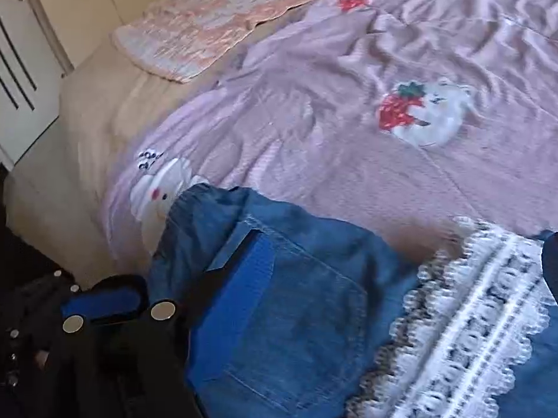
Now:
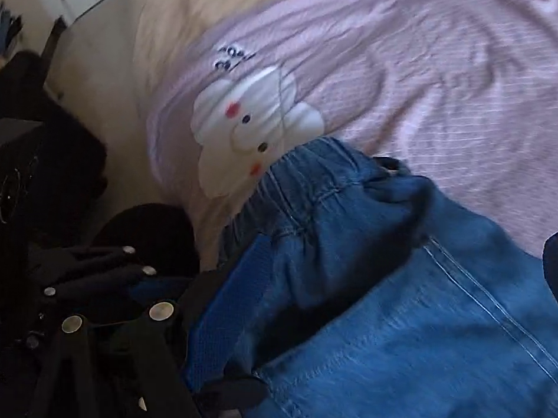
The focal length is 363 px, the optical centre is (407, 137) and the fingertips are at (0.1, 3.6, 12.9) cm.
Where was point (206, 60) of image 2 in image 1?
[132, 165]
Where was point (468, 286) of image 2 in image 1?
[293, 250]
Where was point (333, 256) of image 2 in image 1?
[205, 241]
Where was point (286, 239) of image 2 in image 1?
[180, 241]
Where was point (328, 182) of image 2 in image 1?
[197, 203]
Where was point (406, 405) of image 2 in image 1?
[265, 328]
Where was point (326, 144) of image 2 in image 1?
[197, 186]
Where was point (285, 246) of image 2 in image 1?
[181, 244]
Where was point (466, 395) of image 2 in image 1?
[299, 313]
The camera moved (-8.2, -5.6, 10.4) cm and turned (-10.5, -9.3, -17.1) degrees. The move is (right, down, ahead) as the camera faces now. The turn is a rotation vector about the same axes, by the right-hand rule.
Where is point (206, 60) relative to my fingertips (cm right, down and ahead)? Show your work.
Same point in image 1: (132, 165)
Lens distortion: too large to triangulate
Estimated depth ≈ 29.0 cm
Right of the camera ≈ -18.4 cm
Down from the camera ≈ -7.0 cm
Offset = (right, down, depth) - fingertips = (-18.4, -7.0, 29.0) - (0.1, 3.6, 12.9) = (-18.5, -10.6, 16.1) cm
Would the fingertips close on that exact spot? no
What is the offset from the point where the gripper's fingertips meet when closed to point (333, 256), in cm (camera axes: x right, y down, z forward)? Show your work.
Same point in image 1: (205, 241)
Lens distortion: large, but it mostly cancels out here
With the camera's turn undone = (205, 241) rotated by (10.5, 9.3, 17.1) degrees = (269, 119)
Parallax in y = 119 - 256 = -137 px
Pixels from centre = 119 - 137 = -18 px
Depth = (focal length · move down - pixels from centre · move ahead) / parallax = (363 · (-5.6) - (-18) · 10.4) / (-137) = (-2032.8 - (-187.2)) / (-137) = -1845.6 / (-137) = 13.5 cm
Right of the camera ≈ -2.9 cm
Down from the camera ≈ 4.7 cm
Offset = (right, down, depth) - fingertips = (-2.9, 4.7, 13.5) - (0.1, 3.6, 12.9) = (-3.0, 1.1, 0.6) cm
Would the fingertips close on that exact spot? maybe
